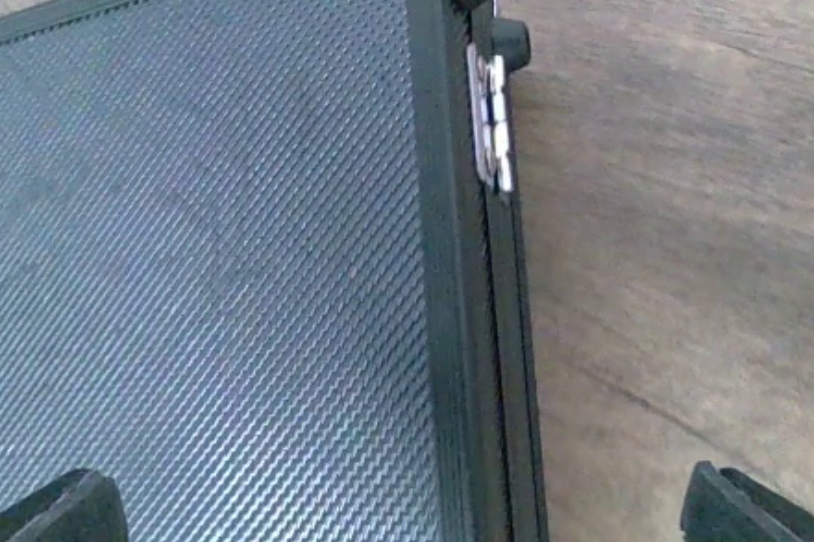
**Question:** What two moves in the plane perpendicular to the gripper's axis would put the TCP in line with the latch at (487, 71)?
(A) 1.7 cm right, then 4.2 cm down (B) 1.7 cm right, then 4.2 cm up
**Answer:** (B)

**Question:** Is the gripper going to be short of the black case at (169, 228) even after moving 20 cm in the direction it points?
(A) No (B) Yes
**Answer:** (A)

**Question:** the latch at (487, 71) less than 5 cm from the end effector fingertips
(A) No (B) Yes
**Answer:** (A)

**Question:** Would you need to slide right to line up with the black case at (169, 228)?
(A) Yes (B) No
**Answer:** (B)

